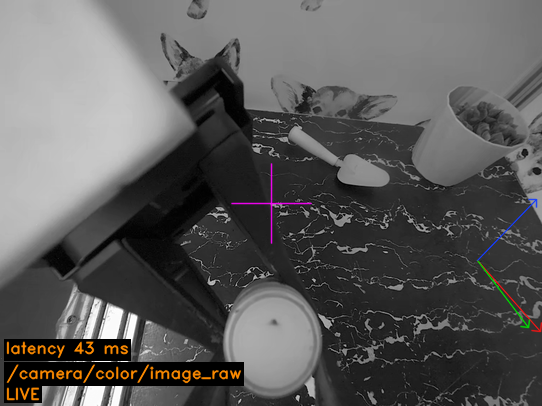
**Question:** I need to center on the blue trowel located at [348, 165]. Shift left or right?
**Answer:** right

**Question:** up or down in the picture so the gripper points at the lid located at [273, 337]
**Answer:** up

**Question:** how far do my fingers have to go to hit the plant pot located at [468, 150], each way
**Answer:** 30.4 cm right; 0.9 cm up; 32.4 cm forward

